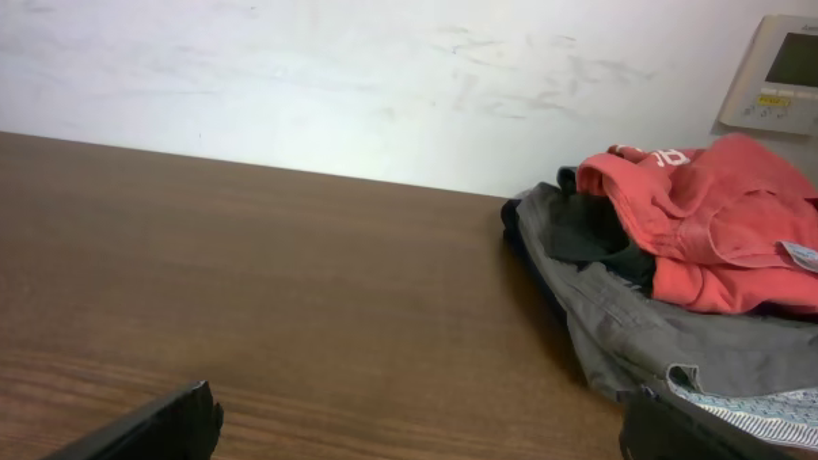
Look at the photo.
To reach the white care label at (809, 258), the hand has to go right.
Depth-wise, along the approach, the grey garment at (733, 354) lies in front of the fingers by 179 mm.
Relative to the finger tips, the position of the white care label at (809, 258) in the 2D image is higher.
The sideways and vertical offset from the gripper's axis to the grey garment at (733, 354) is 221 mm right and 130 mm down.
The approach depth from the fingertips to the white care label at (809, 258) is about 214 mm.
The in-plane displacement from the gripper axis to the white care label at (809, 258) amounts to 281 mm right and 71 mm down.
